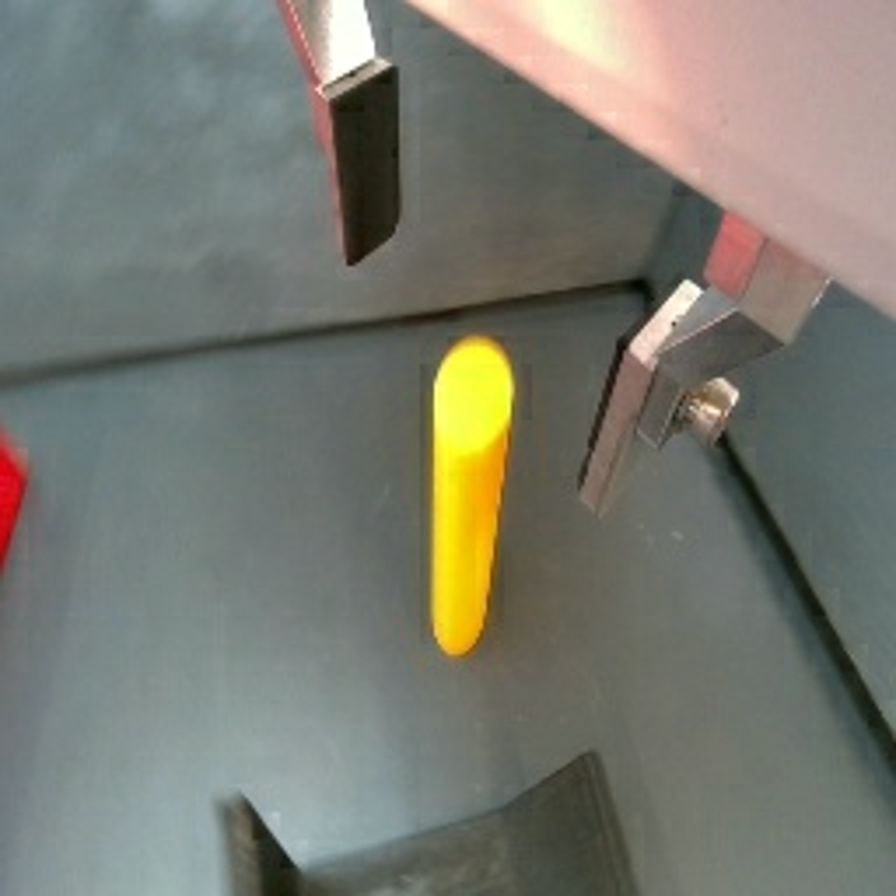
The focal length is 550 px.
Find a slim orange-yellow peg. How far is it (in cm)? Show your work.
Pixel: (474, 383)
Edge pixels: (435, 494), (498, 496)
Span in the image = √((498 - 435)² + (496 - 494)²) = 63 px
Real span ≈ 1.9 cm
Depth = focal length · real span / span in the image = 550 · 1.9 / 63 = 16.6 cm
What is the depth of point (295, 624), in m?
0.233
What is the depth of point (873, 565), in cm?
21.8
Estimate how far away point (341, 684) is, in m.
0.220
